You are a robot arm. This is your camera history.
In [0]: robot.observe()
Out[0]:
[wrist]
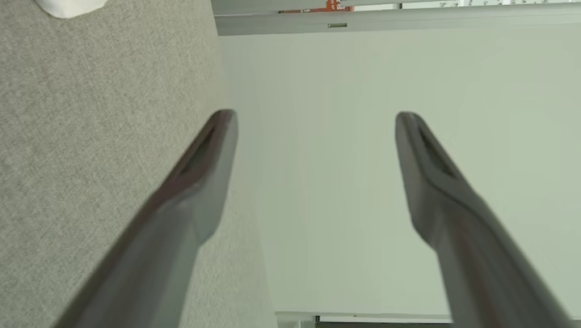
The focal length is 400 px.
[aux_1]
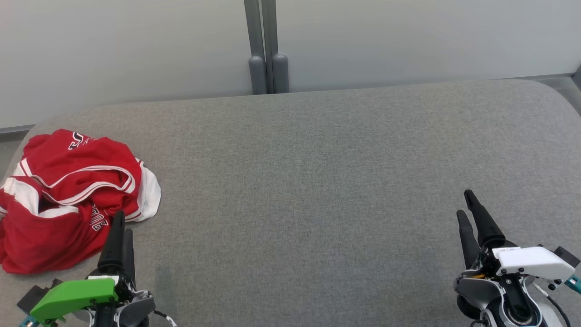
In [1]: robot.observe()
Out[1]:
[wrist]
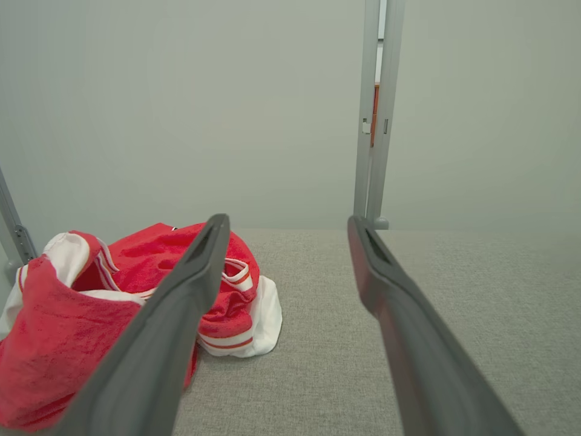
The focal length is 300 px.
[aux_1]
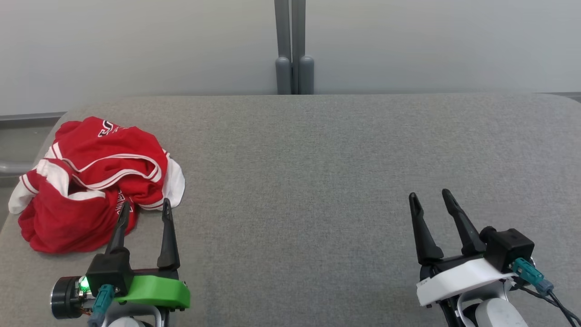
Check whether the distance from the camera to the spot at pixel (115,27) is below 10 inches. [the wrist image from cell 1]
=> Nope
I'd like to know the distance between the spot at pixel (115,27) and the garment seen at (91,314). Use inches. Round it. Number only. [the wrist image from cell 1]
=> 28
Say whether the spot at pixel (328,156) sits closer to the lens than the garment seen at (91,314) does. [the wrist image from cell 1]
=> Nope
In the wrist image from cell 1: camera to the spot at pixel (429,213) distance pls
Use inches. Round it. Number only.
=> 32
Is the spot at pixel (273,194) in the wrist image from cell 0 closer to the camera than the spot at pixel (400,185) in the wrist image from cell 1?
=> Nope
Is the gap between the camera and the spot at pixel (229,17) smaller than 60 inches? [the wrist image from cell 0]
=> Yep
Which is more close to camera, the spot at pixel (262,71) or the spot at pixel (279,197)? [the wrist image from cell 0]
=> spot at pixel (262,71)
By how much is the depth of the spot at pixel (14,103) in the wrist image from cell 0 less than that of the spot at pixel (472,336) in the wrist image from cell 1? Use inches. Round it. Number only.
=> 4
